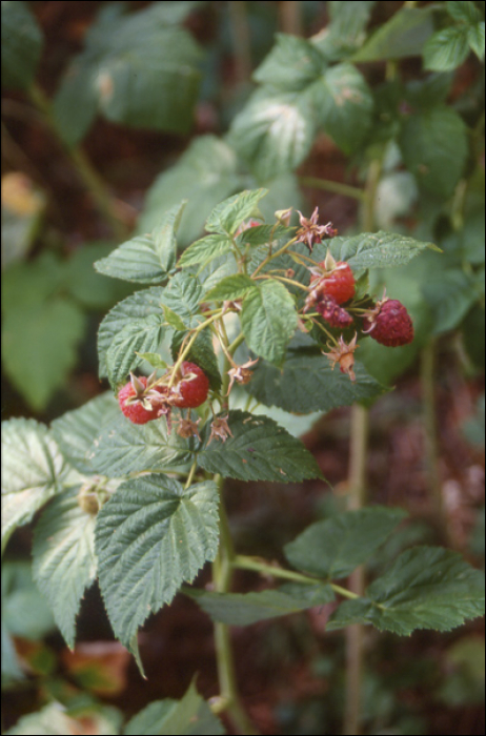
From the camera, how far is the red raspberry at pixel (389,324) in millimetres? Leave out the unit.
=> 260
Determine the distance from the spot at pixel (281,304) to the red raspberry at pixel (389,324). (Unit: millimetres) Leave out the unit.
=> 37
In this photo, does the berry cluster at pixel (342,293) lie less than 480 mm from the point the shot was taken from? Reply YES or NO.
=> YES
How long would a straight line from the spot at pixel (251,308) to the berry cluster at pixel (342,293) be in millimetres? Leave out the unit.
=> 27
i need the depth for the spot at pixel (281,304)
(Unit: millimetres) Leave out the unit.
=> 245
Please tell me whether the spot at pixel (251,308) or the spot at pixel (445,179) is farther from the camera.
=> spot at pixel (445,179)
